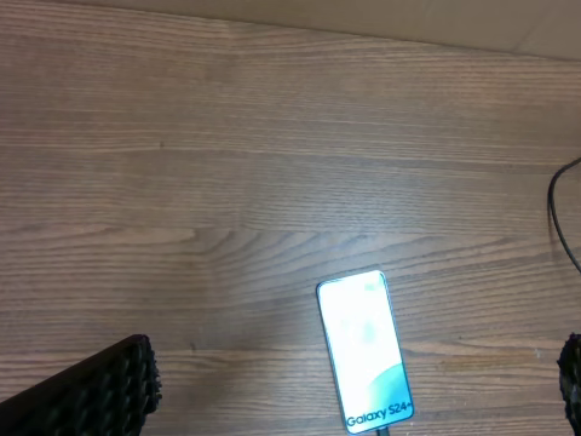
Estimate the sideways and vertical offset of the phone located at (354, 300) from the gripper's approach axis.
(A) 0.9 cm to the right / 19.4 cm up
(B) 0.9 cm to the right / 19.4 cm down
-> B
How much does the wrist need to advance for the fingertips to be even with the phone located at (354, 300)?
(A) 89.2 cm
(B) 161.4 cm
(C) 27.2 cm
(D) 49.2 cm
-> C
